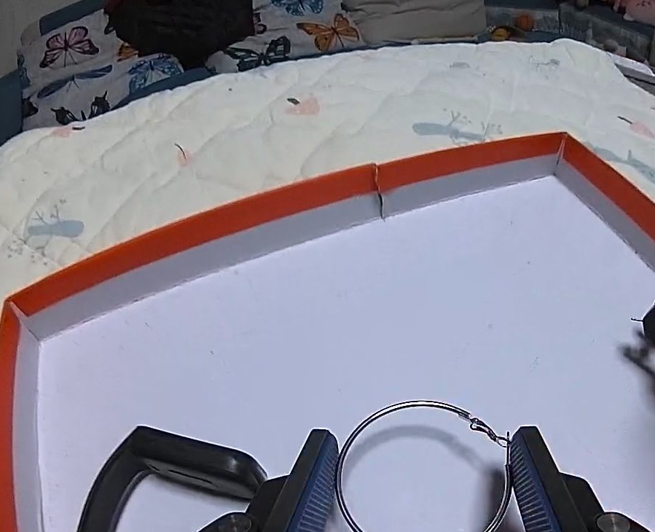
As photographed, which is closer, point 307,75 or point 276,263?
point 276,263

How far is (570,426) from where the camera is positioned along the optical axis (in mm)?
137

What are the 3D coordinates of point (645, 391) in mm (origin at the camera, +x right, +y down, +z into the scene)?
(126, 48, 141)

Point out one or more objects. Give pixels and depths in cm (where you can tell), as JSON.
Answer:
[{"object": "black wristband", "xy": [161, 471], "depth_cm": 13.4}, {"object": "large hoop earring", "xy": [424, 483]}, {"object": "orange tray", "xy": [468, 161], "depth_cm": 22.2}]

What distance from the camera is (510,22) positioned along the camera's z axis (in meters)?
1.619

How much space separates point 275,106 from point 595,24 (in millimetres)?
1767

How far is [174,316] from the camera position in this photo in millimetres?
193

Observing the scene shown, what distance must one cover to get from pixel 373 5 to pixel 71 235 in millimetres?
1524

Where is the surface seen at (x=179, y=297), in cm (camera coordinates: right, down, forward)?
(-6.9, 1.3, 20.0)

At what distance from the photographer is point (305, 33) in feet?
4.272

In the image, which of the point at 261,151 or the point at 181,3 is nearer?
the point at 261,151

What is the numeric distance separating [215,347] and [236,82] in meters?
0.263

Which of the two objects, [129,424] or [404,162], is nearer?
[129,424]

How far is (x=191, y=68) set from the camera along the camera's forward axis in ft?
4.313

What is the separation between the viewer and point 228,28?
1.262 metres

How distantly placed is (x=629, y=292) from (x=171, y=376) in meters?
0.208

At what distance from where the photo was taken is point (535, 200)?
226mm

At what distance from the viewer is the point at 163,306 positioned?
198 millimetres
